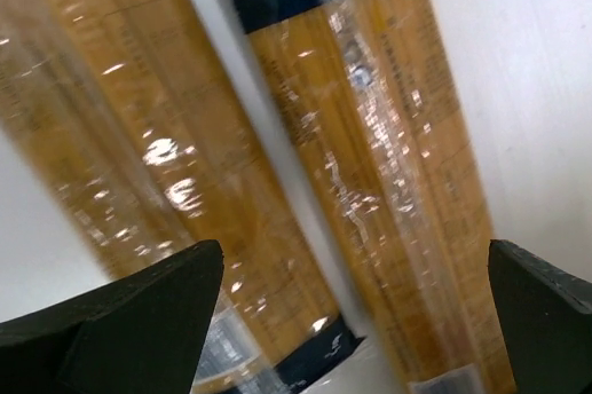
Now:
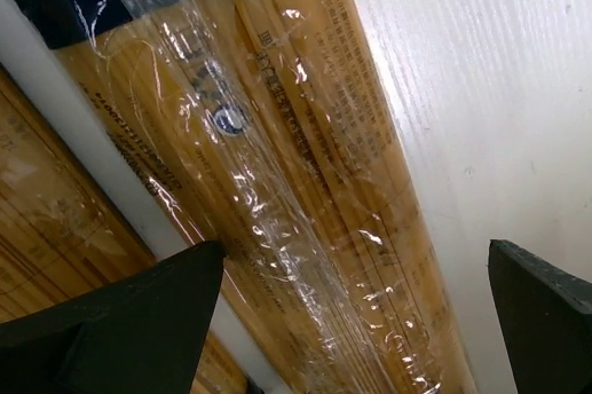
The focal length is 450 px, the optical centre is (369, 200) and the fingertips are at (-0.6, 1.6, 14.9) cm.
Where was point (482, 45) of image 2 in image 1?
[519, 51]
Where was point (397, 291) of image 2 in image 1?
[463, 224]
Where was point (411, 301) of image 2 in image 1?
[473, 237]
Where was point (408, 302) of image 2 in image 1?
[471, 238]
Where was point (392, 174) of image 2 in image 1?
[458, 132]
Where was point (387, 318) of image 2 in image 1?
[456, 252]
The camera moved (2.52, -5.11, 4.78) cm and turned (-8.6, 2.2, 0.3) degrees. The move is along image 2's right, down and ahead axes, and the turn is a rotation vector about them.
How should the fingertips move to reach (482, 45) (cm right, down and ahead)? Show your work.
Same point in image 1: (519, 51)
Lens distortion: small
Corrected for the turn = (519, 51) rotated by (8.6, -2.2, -0.3) degrees = (508, -27)
Disparity in y = -27 - 45 = -72 px
Pixels from centre = -27 - 200 = -227 px
Depth = (focal length * move down - pixels from centre * move ahead) / disparity = (450 * (-5.11) - (-227) * 4.78) / (-72) = (-2299.5 - (-1085.06)) / (-72) = -1214.44 / (-72) = 16.9 cm
Right of the camera = (x - centre x) * depth / focal length = (482 - 369) * 16.9 / 450 = 4.2 cm
Down from the camera = (y - centre y) * depth / focal length = (45 - 200) * 16.9 / 450 = -5.8 cm
From the fingertips = (right, down, depth) - fingertips = (4.2, -5.8, 16.9) - (-0.6, 1.6, 14.9) = (4.8, -7.4, 2.0) cm
Between the fingers? no
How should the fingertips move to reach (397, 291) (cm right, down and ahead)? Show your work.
Same point in image 1: (463, 224)
Lens distortion: small
Corrected for the turn = (463, 224) rotated by (8.6, -2.2, -0.3) degrees = (445, 156)
Disparity in y = 156 - 291 = -135 px
Pixels from centre = 156 - 200 = -44 px
Depth = (focal length * move down - pixels from centre * move ahead) / disparity = (450 * (-5.11) - (-44) * 4.78) / (-135) = (-2299.5 - (-210.32)) / (-135) = -2089.18 / (-135) = 15.5 cm
Right of the camera = (x - centre x) * depth / focal length = (397 - 369) * 15.5 / 450 = 1.0 cm
Down from the camera = (y - centre y) * depth / focal length = (291 - 200) * 15.5 / 450 = 3.1 cm
From the fingertips = (right, down, depth) - fingertips = (1.0, 3.1, 15.5) - (-0.6, 1.6, 14.9) = (1.6, 1.5, 0.6) cm
Between the fingers? maybe
